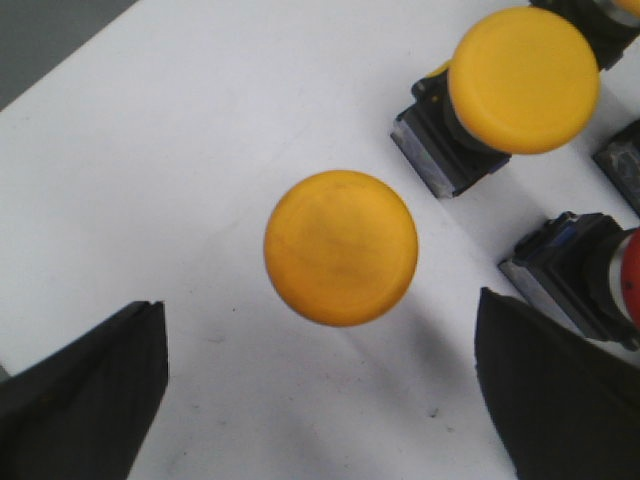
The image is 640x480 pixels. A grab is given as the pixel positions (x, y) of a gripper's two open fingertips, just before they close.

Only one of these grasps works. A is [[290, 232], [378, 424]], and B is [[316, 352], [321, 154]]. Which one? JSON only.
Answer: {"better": "B", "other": "finger_hits_object"}

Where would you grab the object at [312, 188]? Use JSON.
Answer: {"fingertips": [[286, 162], [380, 343]]}

